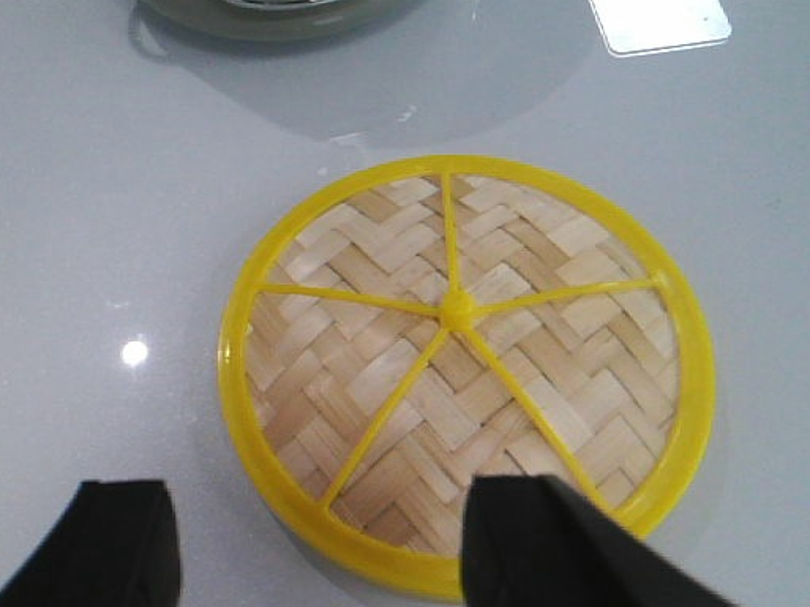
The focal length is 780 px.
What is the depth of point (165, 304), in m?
0.406
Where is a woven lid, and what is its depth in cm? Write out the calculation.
Position in the image: (450, 320)
Edge pixels: (237, 444), (687, 289)
Span in the image = sqrt((687 - 237)^2 + (444 - 289)^2) = 476 px
Physical span: about 21.5 cm
Distance = focal length * physical span / span in the image = 780 * 21.5 / 476 = 35.2 cm
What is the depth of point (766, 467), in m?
0.334
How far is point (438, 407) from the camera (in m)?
0.322
